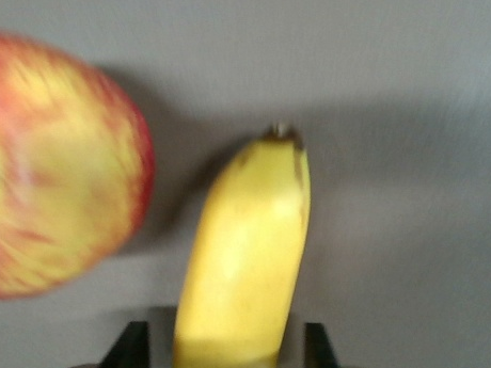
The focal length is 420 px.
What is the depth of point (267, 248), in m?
0.126
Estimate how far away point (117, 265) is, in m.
0.165
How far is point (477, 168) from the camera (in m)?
0.158
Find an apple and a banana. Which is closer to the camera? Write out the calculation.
Apple: pixel (30, 169), depth: about 9.4 cm
Banana: pixel (243, 265), depth: about 12.6 cm
Compare the depths: 9.4 < 12.6
Closer to the camera: apple
